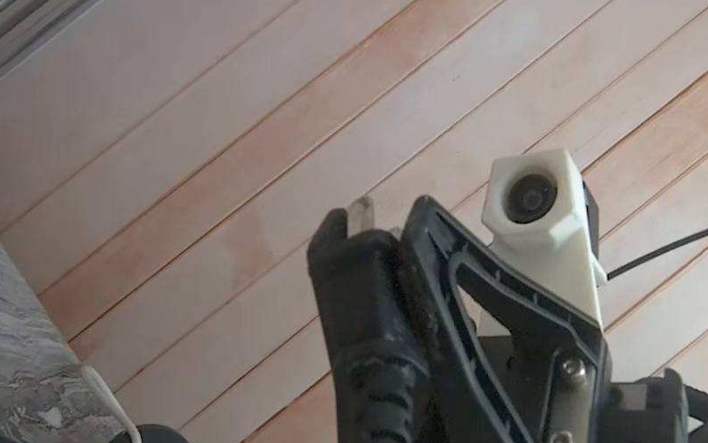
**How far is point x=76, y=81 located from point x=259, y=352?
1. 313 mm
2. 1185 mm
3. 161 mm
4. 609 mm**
1

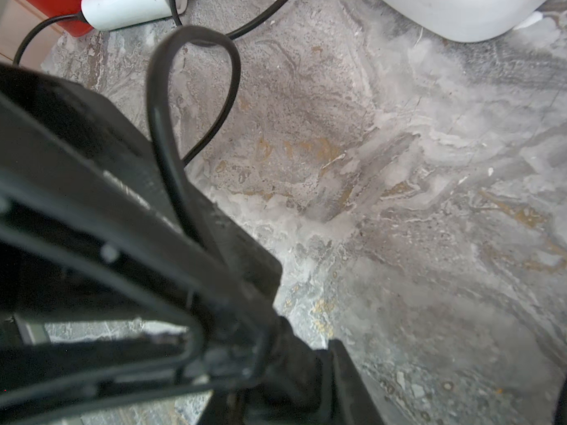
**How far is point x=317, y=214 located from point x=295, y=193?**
20 mm

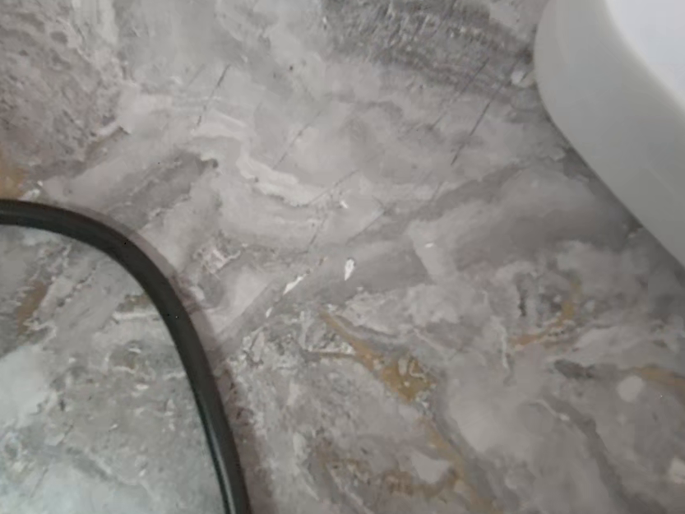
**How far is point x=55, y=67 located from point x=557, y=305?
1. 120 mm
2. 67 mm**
1

